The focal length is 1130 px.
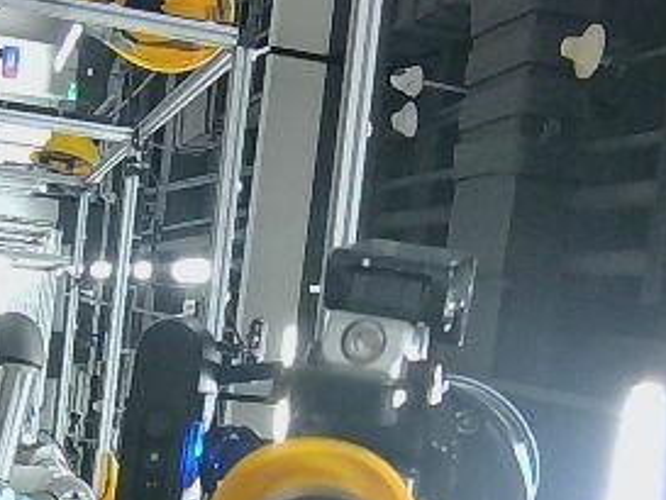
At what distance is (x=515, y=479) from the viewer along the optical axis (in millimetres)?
313

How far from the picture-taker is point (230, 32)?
6.468 feet

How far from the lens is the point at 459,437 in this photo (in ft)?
1.04

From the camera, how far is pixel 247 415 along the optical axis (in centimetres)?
36.1

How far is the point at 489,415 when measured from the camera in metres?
0.31

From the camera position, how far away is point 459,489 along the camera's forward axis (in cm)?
31.6
